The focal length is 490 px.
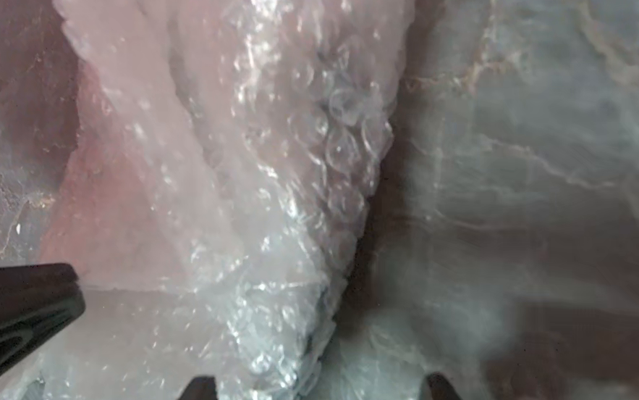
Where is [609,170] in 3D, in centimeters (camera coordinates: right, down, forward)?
(5.8, -0.6, 9.9)

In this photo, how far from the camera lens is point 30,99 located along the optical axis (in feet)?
1.057

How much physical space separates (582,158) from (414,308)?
51mm

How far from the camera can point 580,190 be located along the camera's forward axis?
102 millimetres

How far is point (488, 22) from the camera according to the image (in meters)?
0.116

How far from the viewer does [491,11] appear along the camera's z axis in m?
0.116

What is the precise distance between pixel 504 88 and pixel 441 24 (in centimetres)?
2.4

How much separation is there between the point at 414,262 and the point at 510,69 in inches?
1.94

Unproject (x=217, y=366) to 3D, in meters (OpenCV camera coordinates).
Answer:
(-0.027, 0.040, 0.135)

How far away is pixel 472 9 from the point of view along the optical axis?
0.389 ft

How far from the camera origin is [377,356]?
0.131 metres

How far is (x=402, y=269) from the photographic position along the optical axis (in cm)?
12.8

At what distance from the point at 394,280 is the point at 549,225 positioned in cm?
4.0

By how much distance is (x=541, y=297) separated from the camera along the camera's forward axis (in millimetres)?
106

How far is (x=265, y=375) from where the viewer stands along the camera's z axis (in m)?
0.128

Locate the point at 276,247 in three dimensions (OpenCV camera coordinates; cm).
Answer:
(-1.0, 1.0, 12.0)

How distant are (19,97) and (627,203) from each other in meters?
0.371
